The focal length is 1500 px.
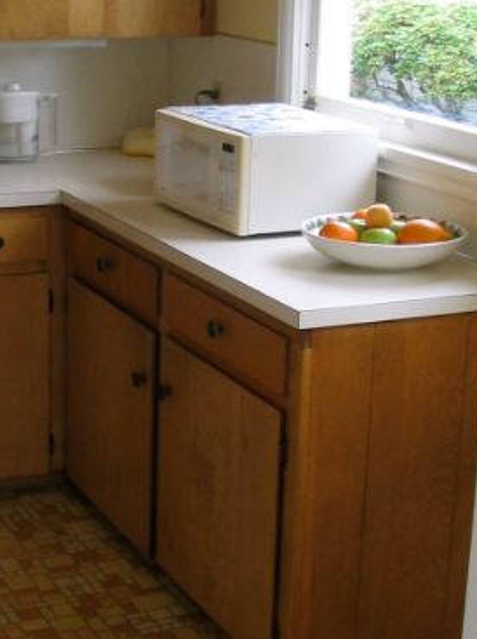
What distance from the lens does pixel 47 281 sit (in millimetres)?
3986

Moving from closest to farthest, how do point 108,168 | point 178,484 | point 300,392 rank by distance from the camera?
1. point 300,392
2. point 178,484
3. point 108,168

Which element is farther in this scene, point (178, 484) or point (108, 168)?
point (108, 168)

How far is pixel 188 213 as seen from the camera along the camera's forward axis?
359 centimetres

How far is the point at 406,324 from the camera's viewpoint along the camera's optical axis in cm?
300

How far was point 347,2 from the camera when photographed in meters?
3.76

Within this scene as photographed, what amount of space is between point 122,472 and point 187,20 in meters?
1.32

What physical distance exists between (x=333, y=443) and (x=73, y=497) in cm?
138

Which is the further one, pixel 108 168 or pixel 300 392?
pixel 108 168

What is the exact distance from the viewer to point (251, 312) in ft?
10.1

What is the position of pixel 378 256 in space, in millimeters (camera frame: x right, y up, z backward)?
(289, 130, -3113)

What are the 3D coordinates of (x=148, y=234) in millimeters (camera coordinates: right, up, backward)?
(-207, 197, -3440)

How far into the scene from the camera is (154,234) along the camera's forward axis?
11.3ft

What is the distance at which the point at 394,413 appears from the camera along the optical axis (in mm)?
3049

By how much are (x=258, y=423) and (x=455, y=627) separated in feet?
2.19

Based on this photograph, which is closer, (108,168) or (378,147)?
(378,147)

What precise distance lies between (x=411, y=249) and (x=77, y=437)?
134cm

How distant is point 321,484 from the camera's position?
3.01 metres

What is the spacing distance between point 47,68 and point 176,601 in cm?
168

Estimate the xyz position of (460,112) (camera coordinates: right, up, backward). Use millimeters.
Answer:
(498, 466, -3388)

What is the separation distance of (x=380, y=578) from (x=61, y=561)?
981 millimetres

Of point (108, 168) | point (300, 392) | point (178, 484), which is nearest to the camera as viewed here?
point (300, 392)

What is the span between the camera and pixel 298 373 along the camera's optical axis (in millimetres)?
2922
